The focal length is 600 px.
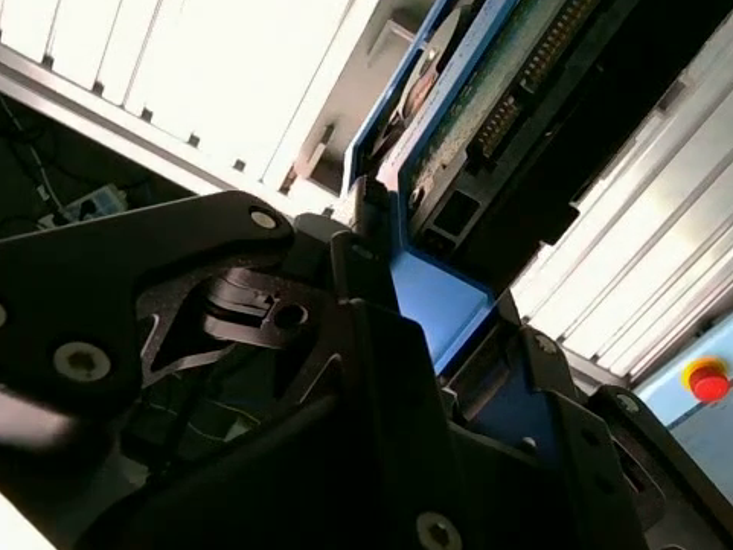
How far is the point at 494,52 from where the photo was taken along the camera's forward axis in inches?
5.35

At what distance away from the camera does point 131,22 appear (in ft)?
1.430

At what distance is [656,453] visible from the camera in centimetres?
11.0

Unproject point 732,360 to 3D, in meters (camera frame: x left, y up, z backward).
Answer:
(-0.307, -0.072, -0.498)

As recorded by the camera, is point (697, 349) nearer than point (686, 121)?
No

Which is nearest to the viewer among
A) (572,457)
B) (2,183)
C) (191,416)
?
(572,457)

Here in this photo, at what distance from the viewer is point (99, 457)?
0.226 ft

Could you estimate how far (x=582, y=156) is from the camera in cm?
11.8

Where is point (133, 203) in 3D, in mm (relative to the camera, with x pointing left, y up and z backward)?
(551, 169, -1427)

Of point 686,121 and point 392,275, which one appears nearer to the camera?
point 392,275

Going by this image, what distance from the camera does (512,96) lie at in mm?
120

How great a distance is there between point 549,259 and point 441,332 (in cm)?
39.6

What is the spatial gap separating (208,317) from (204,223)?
1.7 centimetres

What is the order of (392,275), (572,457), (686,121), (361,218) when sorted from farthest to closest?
(686,121) > (361,218) > (392,275) > (572,457)

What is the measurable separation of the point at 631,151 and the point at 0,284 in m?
0.467

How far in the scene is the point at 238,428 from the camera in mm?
1730

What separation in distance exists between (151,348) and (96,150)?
1.435m

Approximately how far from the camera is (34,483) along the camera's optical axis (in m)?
0.065

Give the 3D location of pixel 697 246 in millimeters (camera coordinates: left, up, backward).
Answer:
(-272, 24, -491)

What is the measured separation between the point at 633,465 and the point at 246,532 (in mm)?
79

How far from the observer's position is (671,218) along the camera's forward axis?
0.482 meters

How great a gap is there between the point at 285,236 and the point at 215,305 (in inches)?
0.69

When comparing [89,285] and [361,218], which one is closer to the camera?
[89,285]
